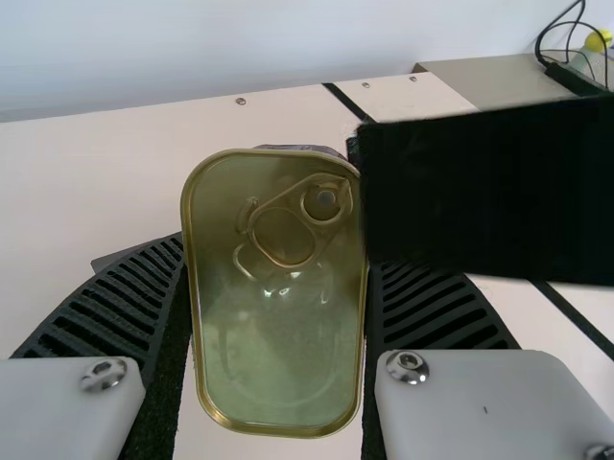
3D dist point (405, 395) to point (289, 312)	5.5 cm
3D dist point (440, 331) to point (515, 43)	123.7 cm
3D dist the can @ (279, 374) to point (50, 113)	48.5 cm
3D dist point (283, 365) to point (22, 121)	43.5 cm
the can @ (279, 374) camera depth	11.4 cm
